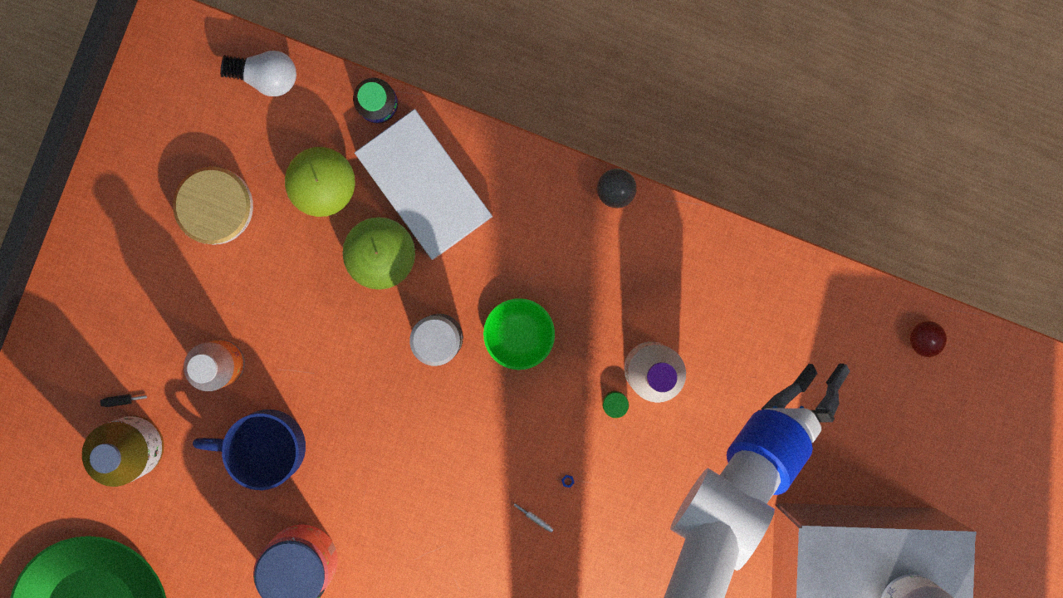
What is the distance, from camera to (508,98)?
355.8 cm

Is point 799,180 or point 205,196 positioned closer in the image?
point 205,196

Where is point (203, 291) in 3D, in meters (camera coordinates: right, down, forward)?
(-0.363, -0.009, 2.681)

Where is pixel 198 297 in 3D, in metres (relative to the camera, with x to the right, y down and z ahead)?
(-0.369, -0.001, 2.681)

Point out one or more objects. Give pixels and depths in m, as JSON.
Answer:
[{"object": "box", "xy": [423, 184], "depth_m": 2.645}, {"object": "bottle", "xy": [375, 100], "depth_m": 2.573}]

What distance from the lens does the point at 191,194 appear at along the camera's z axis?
2.65 m

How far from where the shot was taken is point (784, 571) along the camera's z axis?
2563mm

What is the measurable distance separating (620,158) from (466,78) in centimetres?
25.6

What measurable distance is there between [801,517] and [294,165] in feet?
2.17

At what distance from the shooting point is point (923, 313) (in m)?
2.68

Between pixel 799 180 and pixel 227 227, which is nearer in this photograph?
pixel 227 227

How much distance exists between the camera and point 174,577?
2685mm

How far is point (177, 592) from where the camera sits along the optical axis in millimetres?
2685

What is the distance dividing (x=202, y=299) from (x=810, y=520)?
0.71 meters

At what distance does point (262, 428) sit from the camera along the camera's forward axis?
2679mm

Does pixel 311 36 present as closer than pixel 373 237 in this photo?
No

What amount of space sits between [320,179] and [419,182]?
0.11 meters

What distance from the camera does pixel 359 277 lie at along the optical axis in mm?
2624
